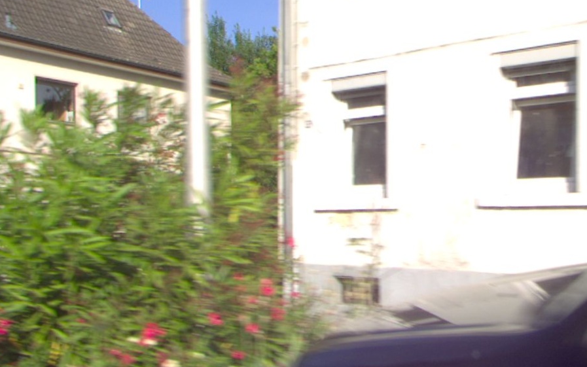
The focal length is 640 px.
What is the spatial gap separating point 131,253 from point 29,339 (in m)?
1.03

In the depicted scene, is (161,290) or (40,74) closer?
(161,290)

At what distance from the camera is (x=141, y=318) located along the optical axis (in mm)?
3896

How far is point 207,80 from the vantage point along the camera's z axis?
4.42m

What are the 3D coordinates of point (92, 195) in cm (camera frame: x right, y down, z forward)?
(-108, 7, 388)

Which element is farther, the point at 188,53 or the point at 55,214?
the point at 188,53

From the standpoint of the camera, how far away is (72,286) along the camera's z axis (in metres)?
3.95

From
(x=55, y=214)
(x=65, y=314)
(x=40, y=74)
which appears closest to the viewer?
(x=55, y=214)

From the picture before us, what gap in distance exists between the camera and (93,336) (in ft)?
13.0

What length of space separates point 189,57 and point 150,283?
139cm

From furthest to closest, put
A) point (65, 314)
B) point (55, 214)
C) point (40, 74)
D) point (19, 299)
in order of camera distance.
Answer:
point (40, 74) → point (65, 314) → point (19, 299) → point (55, 214)

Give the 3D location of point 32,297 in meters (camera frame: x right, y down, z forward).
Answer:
(-1.48, 0.65, 4.10)

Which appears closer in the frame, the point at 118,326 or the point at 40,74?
the point at 118,326

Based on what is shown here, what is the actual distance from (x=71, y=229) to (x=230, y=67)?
154 centimetres

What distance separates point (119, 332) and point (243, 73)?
1837mm

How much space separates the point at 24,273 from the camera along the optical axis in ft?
12.5

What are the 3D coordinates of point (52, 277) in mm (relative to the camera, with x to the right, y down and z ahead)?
(-1338, 529, 3986)

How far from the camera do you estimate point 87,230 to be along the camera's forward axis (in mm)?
3860

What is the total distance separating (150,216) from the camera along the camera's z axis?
393cm

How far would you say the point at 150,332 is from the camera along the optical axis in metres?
3.68

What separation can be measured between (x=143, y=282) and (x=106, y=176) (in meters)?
0.80

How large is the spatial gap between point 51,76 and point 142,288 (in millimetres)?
20007

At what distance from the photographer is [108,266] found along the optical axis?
4027 millimetres
